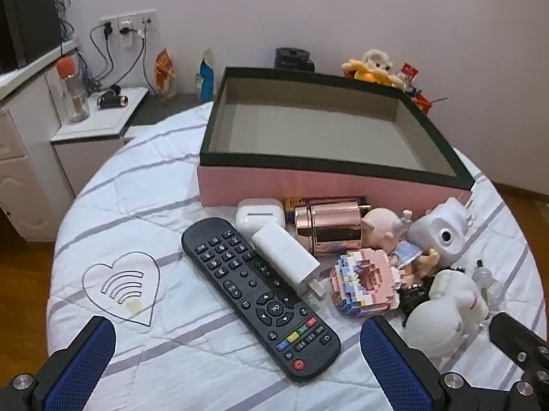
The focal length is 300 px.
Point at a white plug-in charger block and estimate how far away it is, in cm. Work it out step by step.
Pixel: (278, 247)
Edges: (259, 229), (325, 294)
Span in pixels = sqrt((325 - 259)^2 + (294 - 229)^2) = 93 px
Actual span ≈ 6.6 cm
Distance = focal length * actual span / span in pixels = 300 * 6.6 / 93 = 21.3 cm
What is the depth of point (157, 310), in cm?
20.5
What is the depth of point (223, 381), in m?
0.173
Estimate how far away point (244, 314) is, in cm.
19.5
